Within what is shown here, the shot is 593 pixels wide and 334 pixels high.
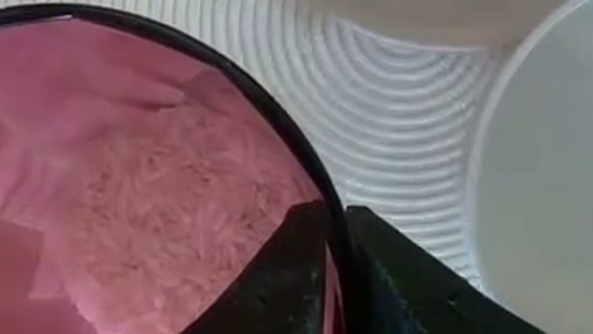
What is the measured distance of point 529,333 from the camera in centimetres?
6.4

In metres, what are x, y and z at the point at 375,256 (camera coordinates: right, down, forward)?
(0.011, 0.012, 0.084)

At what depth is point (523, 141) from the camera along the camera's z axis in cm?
25.1

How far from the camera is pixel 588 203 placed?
25.5 cm

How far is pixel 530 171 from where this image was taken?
252mm

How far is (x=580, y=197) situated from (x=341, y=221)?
191mm

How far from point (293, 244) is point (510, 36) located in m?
0.201

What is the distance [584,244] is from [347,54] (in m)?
0.125

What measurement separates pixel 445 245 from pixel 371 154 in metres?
0.050

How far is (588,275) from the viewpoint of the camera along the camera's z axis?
0.250 meters

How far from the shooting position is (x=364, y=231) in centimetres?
9.4

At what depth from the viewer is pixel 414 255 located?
3.36 inches

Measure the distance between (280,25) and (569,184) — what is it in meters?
0.138

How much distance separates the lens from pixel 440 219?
0.260 m

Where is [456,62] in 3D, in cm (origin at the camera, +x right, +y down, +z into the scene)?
(6.8, -4.5, 25.4)

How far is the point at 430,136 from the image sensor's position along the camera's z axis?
25.6 centimetres

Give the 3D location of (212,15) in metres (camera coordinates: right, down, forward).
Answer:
(-0.036, -0.064, 0.249)

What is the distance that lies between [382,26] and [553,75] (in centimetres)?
7.1
